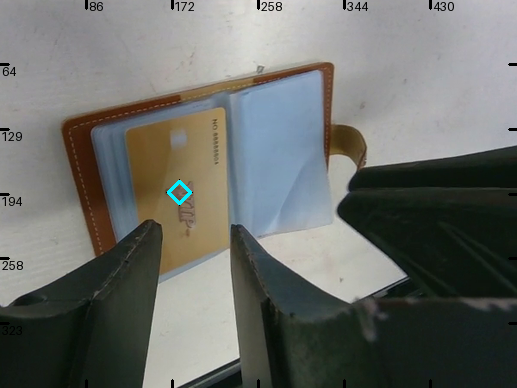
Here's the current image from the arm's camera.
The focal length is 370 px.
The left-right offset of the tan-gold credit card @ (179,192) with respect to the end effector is one centimetre to the left.
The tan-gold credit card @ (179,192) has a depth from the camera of nineteen centimetres.
